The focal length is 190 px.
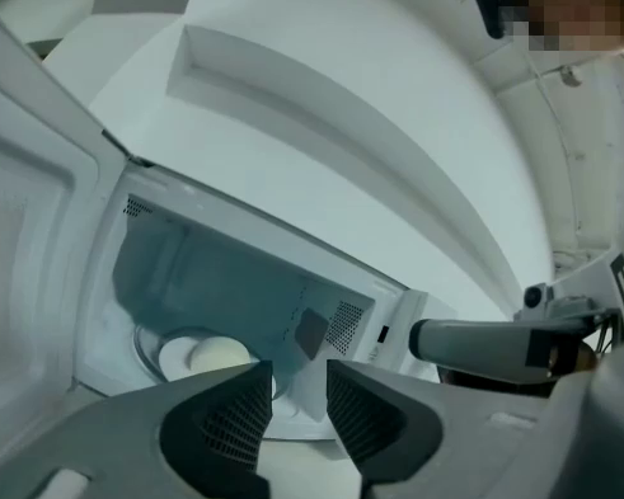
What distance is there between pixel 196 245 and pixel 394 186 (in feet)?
2.266

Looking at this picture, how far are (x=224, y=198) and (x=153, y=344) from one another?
220mm

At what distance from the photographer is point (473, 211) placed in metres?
0.669

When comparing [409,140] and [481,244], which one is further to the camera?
[481,244]

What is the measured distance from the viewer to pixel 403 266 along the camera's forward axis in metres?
0.696

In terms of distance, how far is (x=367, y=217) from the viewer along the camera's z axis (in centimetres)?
64.1

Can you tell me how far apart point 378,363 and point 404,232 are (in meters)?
0.601

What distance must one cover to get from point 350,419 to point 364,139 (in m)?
0.731

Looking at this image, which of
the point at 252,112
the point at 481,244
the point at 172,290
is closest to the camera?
the point at 172,290

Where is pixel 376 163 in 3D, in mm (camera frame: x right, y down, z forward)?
(239, -322, 670)

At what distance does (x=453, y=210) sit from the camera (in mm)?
732

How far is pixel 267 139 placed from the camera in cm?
52.8

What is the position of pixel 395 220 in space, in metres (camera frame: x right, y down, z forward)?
(0.313, -0.113, 0.690)

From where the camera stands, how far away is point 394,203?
69.1cm

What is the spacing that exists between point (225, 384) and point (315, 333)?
10.17 inches

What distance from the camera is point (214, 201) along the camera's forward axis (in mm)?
156

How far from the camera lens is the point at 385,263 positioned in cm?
66.3

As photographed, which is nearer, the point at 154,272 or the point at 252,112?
the point at 154,272

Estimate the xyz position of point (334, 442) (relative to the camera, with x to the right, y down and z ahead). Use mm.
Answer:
(36, 269, 192)

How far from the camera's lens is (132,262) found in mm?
202

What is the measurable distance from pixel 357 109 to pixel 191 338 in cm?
67.7

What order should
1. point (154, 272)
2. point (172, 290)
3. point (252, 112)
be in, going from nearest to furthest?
point (154, 272) < point (172, 290) < point (252, 112)

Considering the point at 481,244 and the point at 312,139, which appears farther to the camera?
the point at 481,244
